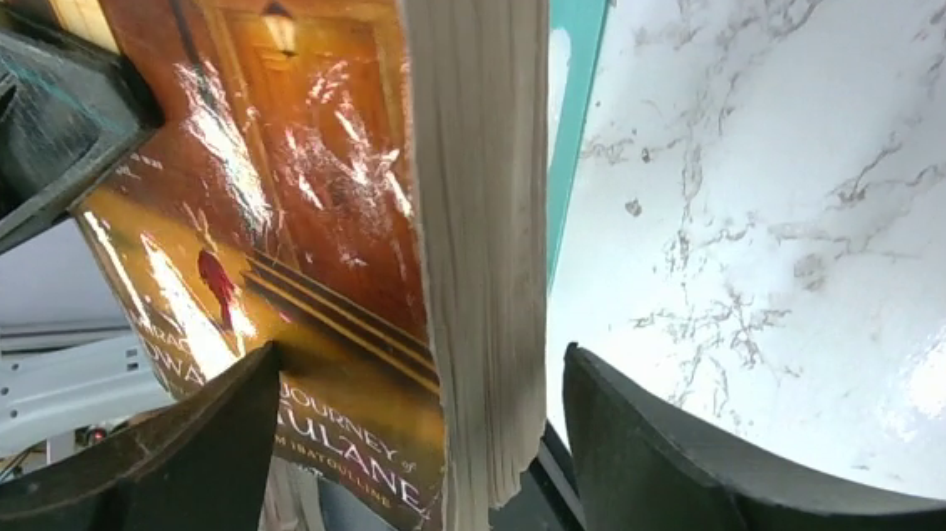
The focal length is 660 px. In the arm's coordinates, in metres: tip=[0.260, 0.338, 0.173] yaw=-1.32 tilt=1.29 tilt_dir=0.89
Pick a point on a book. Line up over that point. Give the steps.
Book: at (335, 29)
Going straight down, the gripper lands at: (421, 363)
Offset right in the picture ≈ 0.059 m (measured parallel to the ground, though from here the point appears left of the landing spot)
Offset up in the picture ≈ 0.049 m
Picture right, in the arm's axes = (cos(yaw), sin(yaw)) = (cos(-1.32), sin(-1.32)) = (0.248, -0.969)
Picture up, in the arm's axes = (-sin(yaw), cos(yaw)) = (0.969, 0.248)
Move = offset right × picture right + offset up × picture up = 0.059 × (0.248, -0.969) + 0.049 × (0.969, 0.248) = (0.062, -0.045) m
Target = tip + move = (0.260, 0.338) + (0.062, -0.045) = (0.322, 0.293) m
Distance to move = √(0.062² + (-0.045)²) = 0.077 m
Lined up already (within 0.02 m)? 0.077 ≥ 0.02, so no
